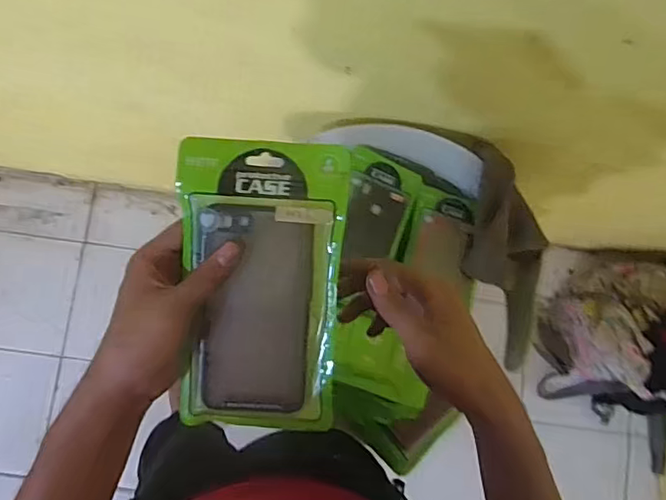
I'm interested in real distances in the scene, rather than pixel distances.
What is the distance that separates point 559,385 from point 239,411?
3.997 ft

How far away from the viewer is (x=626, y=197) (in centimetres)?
158.8

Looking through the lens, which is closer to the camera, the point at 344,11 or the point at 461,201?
the point at 344,11

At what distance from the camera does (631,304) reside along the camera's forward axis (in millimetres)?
1292

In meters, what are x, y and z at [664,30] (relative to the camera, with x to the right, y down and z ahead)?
(0.454, -0.301, 0.757)

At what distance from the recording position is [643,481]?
142.5 cm

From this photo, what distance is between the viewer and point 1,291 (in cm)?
138.5

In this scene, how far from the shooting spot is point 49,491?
1.151 feet

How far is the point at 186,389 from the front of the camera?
0.401 meters

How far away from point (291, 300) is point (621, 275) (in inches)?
48.33

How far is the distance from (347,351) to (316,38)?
0.399 metres

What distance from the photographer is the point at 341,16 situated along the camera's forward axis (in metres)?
0.549

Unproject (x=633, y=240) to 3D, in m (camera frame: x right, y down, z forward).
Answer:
(0.868, -0.028, 1.600)

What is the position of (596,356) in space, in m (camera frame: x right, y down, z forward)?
(0.636, 0.258, 1.336)

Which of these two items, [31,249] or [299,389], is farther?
[31,249]

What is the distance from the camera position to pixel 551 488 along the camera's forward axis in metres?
0.386

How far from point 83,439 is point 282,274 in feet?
0.545

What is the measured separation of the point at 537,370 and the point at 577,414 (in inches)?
6.28

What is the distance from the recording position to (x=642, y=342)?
4.039 ft

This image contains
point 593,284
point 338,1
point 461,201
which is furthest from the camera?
point 593,284

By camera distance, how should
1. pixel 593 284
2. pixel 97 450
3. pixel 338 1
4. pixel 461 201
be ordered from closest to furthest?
pixel 97 450 < pixel 338 1 < pixel 461 201 < pixel 593 284

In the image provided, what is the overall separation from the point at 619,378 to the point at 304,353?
1.153m
